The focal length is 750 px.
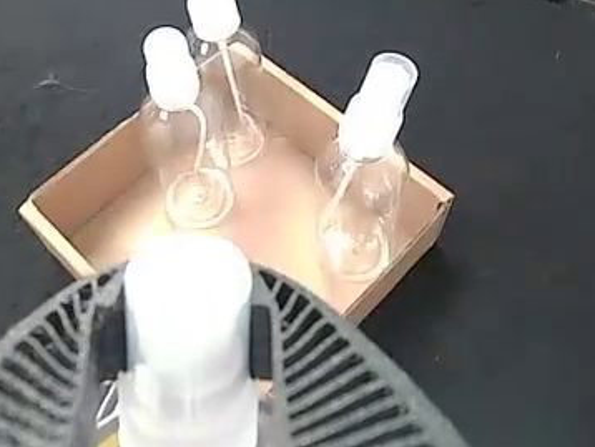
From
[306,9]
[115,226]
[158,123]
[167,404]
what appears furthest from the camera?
[306,9]

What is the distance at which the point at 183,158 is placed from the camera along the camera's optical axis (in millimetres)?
364

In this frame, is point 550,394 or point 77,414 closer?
point 77,414

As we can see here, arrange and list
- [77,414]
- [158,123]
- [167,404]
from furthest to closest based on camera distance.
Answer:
[158,123], [167,404], [77,414]

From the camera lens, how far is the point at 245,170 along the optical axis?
415 millimetres

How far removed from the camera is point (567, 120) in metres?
0.429

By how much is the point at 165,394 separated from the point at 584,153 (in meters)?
0.349

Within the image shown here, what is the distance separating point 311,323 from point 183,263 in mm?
22

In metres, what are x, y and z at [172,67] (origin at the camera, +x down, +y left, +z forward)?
(-0.066, 0.053, 0.313)

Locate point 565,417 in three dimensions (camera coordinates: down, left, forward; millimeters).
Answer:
(87, -120, 367)

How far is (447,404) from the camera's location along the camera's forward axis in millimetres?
370

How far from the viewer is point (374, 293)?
0.362 metres

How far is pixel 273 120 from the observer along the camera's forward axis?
41.9 cm

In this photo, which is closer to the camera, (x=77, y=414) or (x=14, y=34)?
(x=77, y=414)

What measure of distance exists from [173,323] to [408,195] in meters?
0.258

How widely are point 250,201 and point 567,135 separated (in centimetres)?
17.7

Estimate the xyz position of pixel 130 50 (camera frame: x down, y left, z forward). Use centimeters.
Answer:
(-10.7, 10.4, 45.4)

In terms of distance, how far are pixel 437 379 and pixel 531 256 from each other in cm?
8.0

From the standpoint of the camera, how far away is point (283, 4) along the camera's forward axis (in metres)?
0.466

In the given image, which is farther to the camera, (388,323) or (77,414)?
(388,323)

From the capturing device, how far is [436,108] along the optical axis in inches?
17.06

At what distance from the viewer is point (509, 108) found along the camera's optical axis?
432 millimetres
